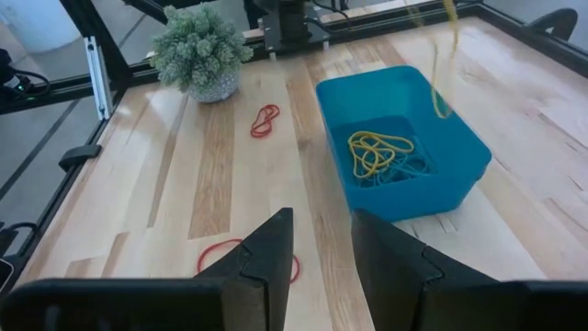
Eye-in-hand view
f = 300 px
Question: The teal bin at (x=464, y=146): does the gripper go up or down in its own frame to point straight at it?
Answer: You'd move down.

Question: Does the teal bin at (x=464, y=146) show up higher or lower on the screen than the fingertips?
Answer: In the picture, the teal bin at (x=464, y=146) appears higher than the fingertips.

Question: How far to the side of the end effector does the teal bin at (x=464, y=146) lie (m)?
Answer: 0.147 m right, more or less.

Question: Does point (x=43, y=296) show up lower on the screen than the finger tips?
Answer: Yes.

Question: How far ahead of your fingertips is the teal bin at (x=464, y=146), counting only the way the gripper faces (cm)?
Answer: 17.3 cm in the pointing direction.

